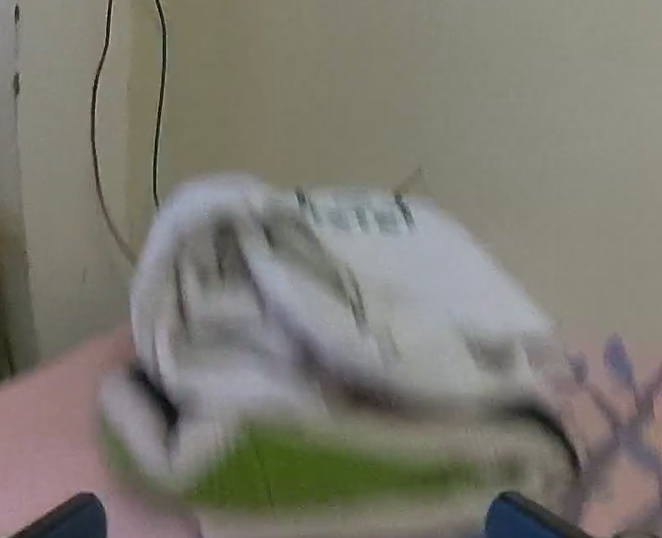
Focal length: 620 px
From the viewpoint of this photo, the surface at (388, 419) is 226 mm away.
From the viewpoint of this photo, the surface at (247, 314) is 212 mm away.
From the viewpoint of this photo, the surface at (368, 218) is 307 mm away.
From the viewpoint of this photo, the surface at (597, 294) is 474 mm away.
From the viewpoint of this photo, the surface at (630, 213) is 446 mm away.
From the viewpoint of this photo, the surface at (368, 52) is 494 mm away.
